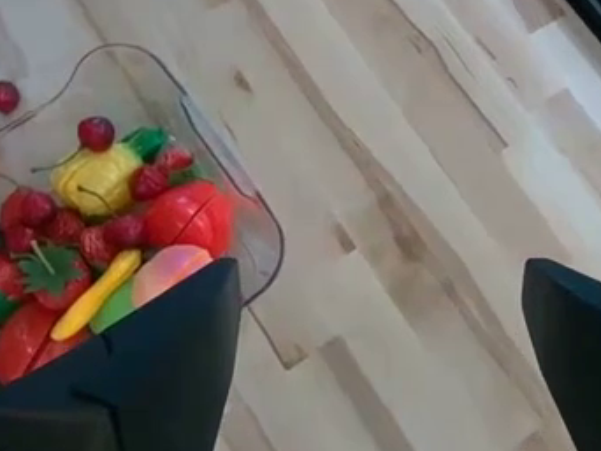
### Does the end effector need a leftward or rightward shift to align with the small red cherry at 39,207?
Left

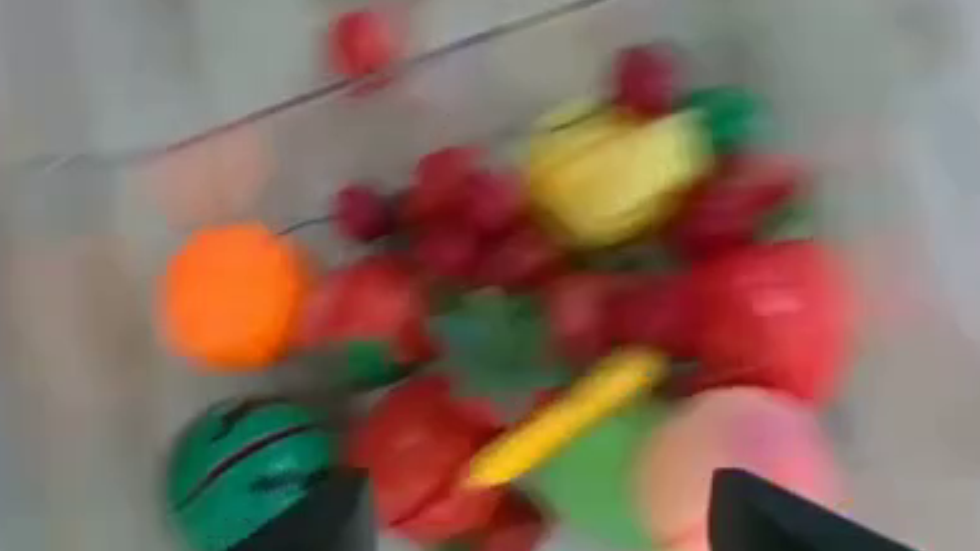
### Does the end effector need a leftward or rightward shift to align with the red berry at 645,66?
Right

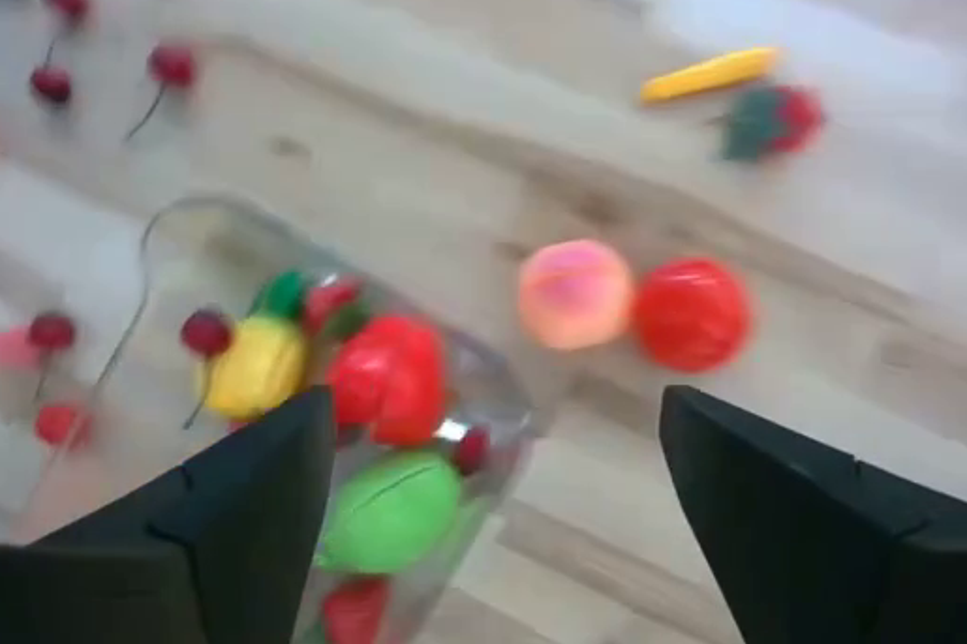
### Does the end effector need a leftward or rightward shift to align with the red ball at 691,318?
Right

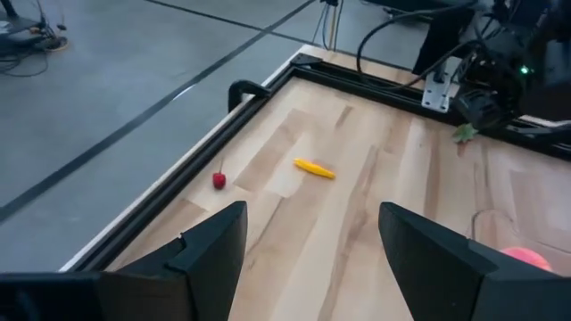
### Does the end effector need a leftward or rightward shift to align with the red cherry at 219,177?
Left

